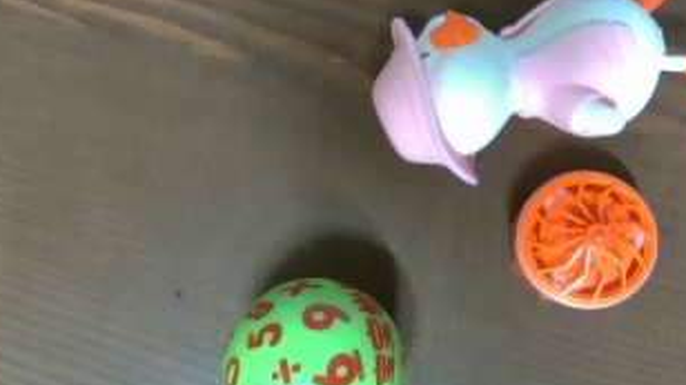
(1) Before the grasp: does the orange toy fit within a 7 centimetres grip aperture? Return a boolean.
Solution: true
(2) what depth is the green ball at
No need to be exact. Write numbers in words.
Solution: twenty-four centimetres
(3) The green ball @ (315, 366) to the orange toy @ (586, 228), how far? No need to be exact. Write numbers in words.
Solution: twelve centimetres
